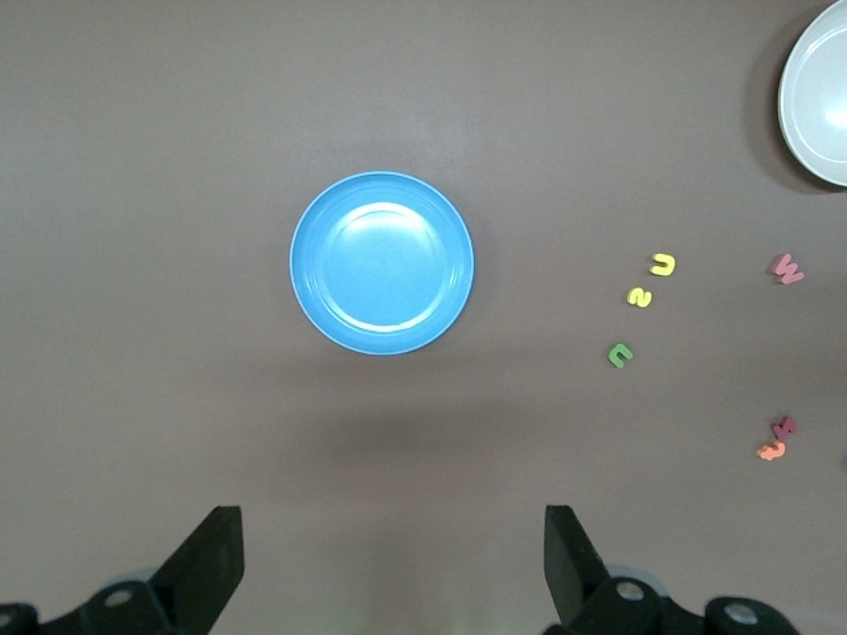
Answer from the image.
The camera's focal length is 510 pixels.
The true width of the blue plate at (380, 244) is 20 centimetres.
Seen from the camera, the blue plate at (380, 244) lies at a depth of 56 centimetres.
